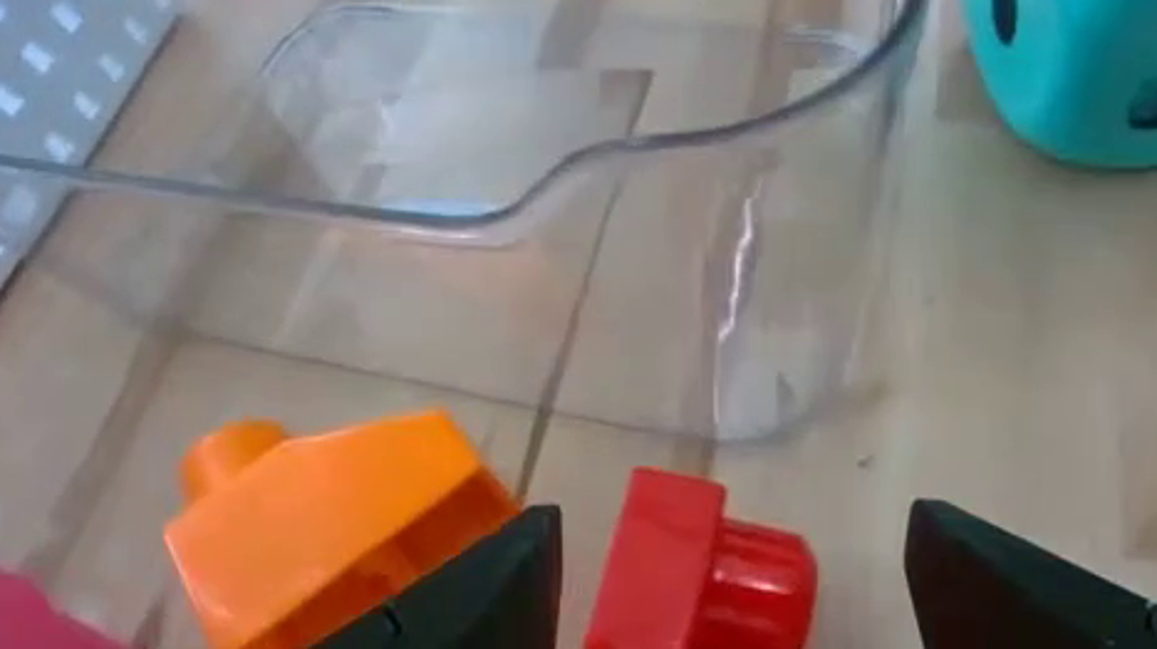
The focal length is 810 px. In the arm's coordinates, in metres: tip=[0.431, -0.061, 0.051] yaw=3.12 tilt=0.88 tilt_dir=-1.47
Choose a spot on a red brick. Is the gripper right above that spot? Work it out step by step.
Red brick: at (672, 647)
Where the gripper would land: (758, 613)
Gap right in the image: about -0.015 m
Gap up in the image: about -0.007 m
Image right, in the arm's axes = (cos(yaw), sin(yaw)) = (cos(3.12), sin(3.12)) = (-1.000, 0.022)
Image up, in the arm's axes = (-sin(yaw), cos(yaw)) = (-0.022, -1.000)
Move = gap right * image right + gap up * image up = -0.015 * (-1.000, 0.022) + (-0.007) * (-0.022, -1.000) = (0.015, 0.007) m
Goal = tip + move = (0.431, -0.061) + (0.015, 0.007) = (0.446, -0.054) m
Length of the move = sqrt(0.015^2 + 0.007^2) = 0.017 m
Lined up (within 0.02 m)? 0.017 < 0.02, so yes
